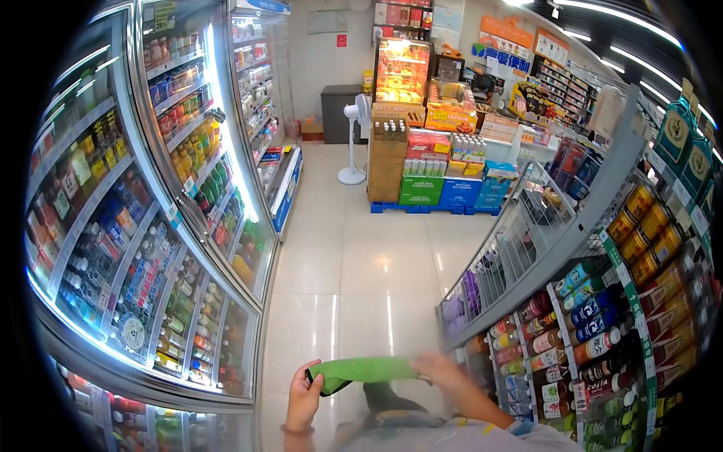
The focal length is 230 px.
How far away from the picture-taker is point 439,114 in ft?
6.29

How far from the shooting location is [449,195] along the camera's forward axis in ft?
7.64

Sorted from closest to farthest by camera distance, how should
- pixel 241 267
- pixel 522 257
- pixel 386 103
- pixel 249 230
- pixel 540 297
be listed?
pixel 540 297, pixel 522 257, pixel 241 267, pixel 249 230, pixel 386 103

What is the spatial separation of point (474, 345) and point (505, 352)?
0.932 feet

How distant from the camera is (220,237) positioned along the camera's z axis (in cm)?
108.4

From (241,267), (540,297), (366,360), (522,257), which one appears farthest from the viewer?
(241,267)

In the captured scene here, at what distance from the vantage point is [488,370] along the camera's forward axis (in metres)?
0.87

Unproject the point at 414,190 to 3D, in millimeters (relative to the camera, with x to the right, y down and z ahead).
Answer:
(350, -354, 2240)

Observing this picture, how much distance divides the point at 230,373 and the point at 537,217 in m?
1.69

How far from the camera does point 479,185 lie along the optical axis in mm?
2291

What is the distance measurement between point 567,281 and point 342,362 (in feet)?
2.19

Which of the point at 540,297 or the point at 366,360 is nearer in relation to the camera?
the point at 366,360

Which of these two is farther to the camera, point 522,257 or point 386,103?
point 386,103

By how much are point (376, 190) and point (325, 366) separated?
1919mm

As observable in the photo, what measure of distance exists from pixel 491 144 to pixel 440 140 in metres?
0.65

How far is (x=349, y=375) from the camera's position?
43.4 centimetres

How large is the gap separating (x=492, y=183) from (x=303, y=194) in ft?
6.96

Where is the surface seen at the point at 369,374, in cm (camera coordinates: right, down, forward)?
(-2.0, 34.0, 45.3)

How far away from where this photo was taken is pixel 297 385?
365mm

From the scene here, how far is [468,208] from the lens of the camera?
8.263ft

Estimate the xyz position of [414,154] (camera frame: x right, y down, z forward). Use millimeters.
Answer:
(319, -639, 1962)

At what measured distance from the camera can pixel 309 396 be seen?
0.35 meters
